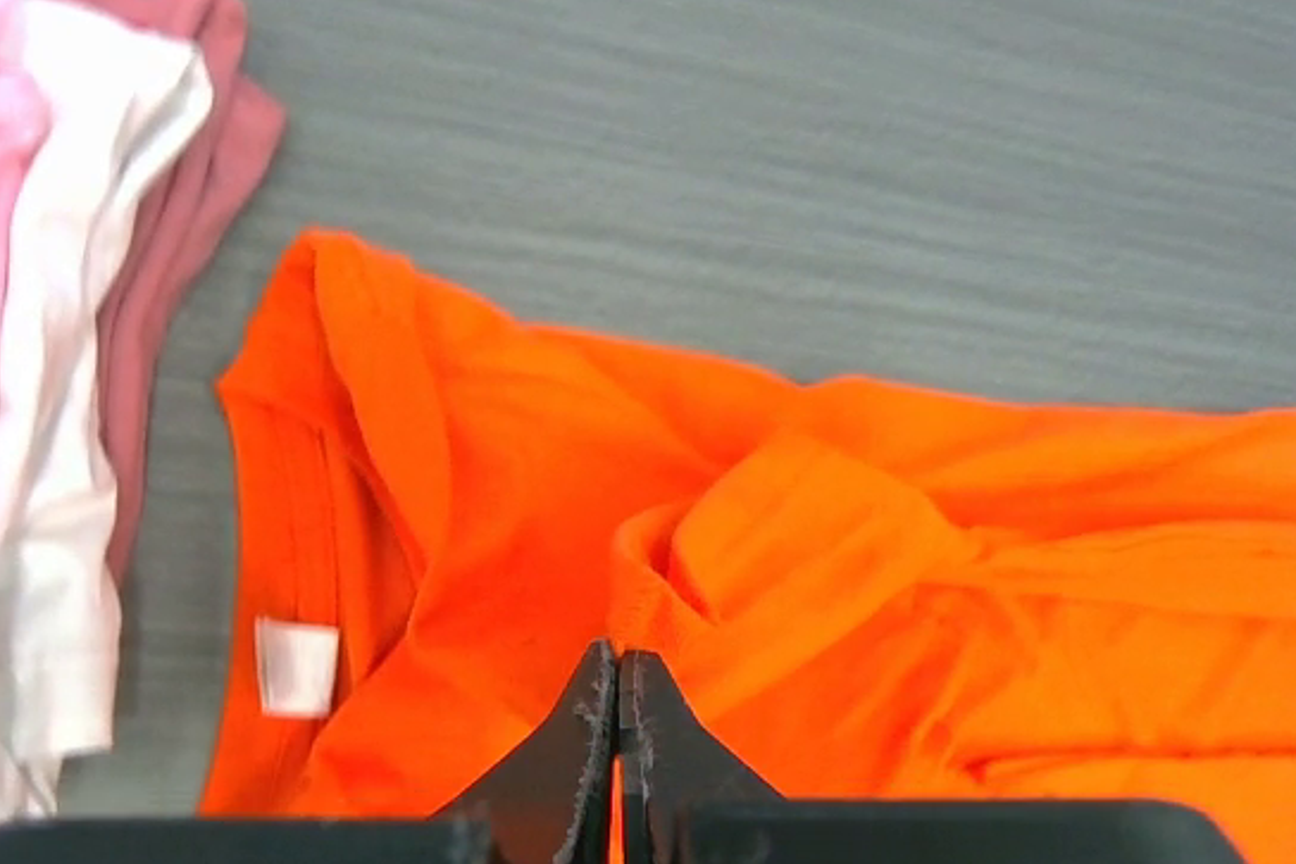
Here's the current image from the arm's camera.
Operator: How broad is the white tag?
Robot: 0.8 inches.
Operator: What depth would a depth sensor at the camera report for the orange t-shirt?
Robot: 12.0 inches.
